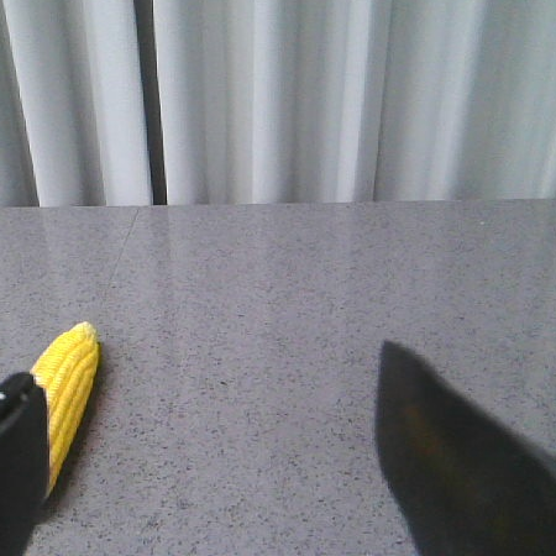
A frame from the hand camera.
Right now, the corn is 343 millimetres from the gripper tips.
